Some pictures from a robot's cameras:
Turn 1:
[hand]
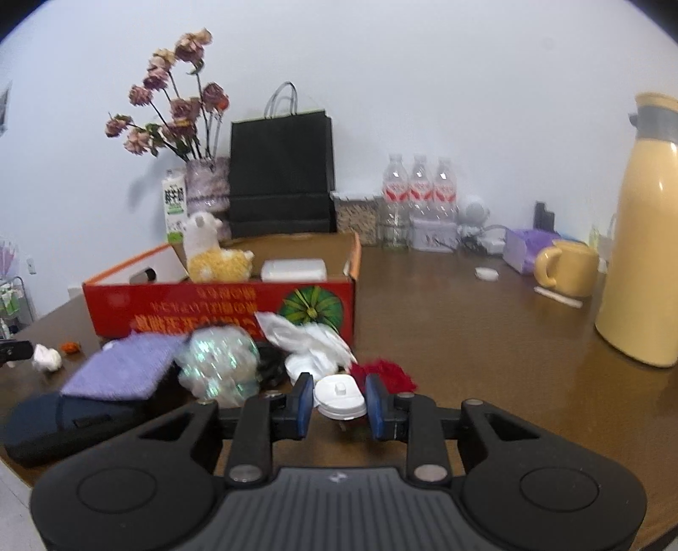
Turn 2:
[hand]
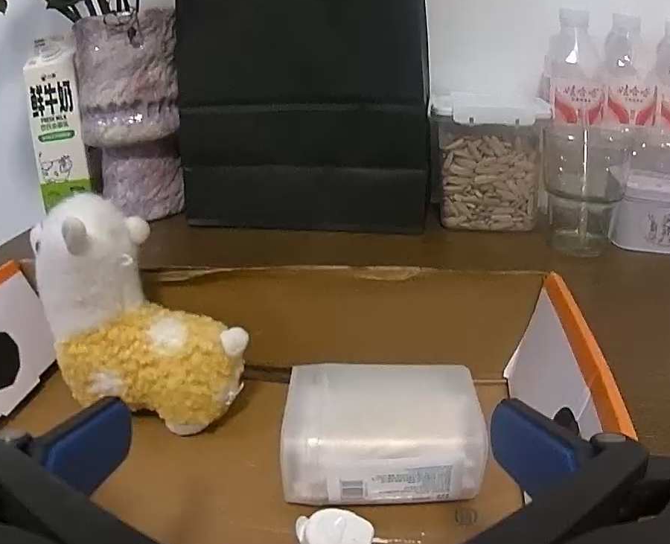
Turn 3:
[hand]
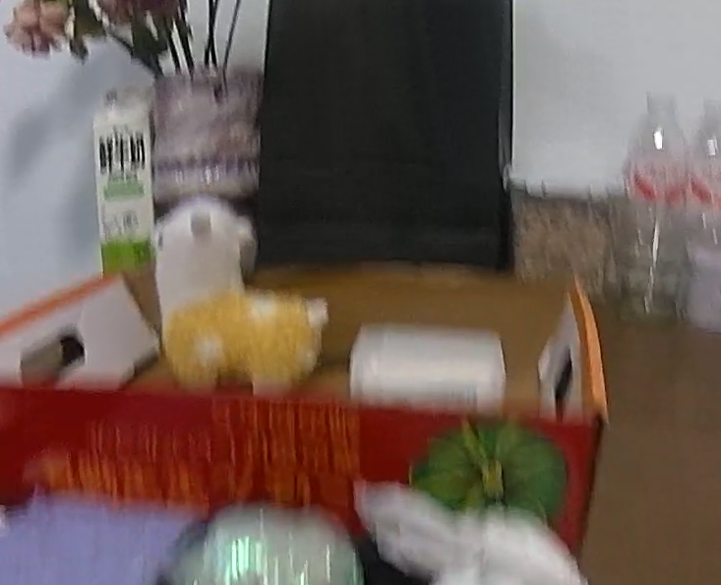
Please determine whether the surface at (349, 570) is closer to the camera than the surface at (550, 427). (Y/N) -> Y.
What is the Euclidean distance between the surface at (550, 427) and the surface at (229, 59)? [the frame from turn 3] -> 76.2 centimetres.
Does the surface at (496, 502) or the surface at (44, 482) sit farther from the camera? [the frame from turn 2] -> The surface at (496, 502).
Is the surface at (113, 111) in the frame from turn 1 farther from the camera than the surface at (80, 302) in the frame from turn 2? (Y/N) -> Y.
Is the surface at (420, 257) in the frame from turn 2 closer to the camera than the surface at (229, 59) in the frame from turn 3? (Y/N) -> Y.
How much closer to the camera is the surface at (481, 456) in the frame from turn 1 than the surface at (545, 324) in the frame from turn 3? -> 40.7 centimetres.
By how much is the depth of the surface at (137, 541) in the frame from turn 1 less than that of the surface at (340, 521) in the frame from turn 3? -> 25.0 centimetres.
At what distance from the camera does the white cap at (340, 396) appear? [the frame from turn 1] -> 14.2 centimetres.
